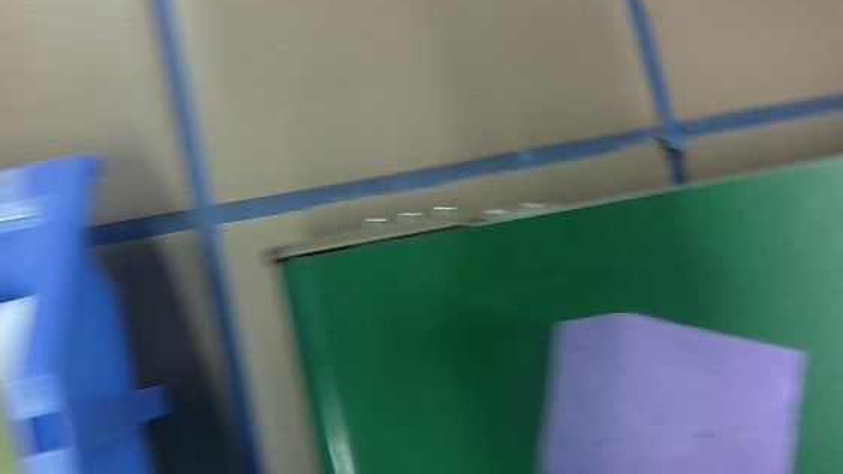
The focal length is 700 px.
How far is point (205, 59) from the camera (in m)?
0.349
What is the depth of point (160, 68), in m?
0.347
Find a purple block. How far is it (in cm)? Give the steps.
Pixel: (670, 423)
Endpoints: (547, 395), (797, 445)
Apparent span = sqrt((797 - 547)**2 + (445 - 395)**2) = 255 px
Real span ~ 10.2 cm
Depth = focal length * real span / apparent span = 700 * 10.2 / 255 = 28.0 cm
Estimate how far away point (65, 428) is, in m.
0.195
